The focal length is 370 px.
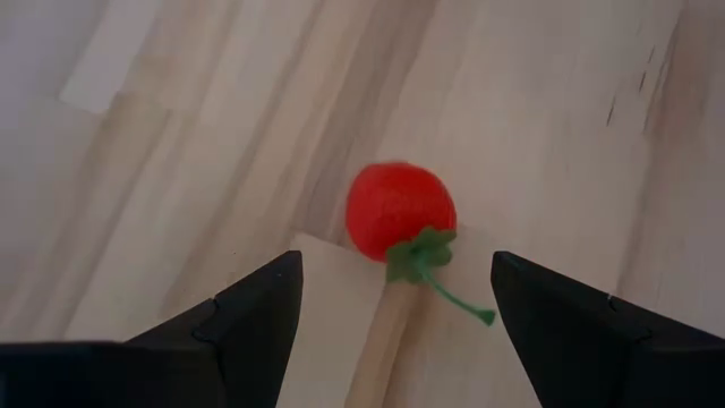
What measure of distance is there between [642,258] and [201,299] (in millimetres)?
186

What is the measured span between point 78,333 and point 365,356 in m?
0.113

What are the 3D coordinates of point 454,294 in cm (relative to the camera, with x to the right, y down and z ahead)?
(3.7, 3.5, 15.1)

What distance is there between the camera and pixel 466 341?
0.148m

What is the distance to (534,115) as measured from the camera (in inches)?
6.48

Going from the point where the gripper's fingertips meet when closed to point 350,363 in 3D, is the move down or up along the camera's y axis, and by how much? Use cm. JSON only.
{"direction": "down", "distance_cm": 4.2}

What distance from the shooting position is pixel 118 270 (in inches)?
5.80

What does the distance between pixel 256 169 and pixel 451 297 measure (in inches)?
3.82

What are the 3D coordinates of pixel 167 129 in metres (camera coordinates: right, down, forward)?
(-0.085, -0.034, 0.157)

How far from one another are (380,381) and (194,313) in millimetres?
98

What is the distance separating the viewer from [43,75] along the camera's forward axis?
15.9 cm

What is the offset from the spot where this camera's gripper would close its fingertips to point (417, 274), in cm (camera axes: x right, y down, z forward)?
(0.9, 0.5, 2.2)

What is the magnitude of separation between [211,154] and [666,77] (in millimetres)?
211

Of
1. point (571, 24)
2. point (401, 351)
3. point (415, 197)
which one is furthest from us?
point (571, 24)

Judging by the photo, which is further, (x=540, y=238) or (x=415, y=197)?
(x=540, y=238)

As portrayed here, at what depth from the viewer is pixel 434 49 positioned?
0.168 meters

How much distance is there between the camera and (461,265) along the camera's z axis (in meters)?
0.153

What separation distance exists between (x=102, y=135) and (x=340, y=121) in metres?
0.102

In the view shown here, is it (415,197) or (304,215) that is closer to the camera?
(415,197)

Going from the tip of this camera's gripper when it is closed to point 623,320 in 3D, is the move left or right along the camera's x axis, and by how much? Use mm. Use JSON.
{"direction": "right", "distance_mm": 36}

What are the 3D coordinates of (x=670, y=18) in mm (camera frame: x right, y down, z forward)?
(147, -91, 175)

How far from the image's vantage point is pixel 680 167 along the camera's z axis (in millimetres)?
163

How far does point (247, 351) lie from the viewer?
6.9cm

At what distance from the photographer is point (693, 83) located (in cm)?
17.0

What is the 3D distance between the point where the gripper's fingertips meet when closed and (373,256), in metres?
0.022

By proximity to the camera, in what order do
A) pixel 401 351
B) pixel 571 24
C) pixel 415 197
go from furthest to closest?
pixel 571 24, pixel 401 351, pixel 415 197
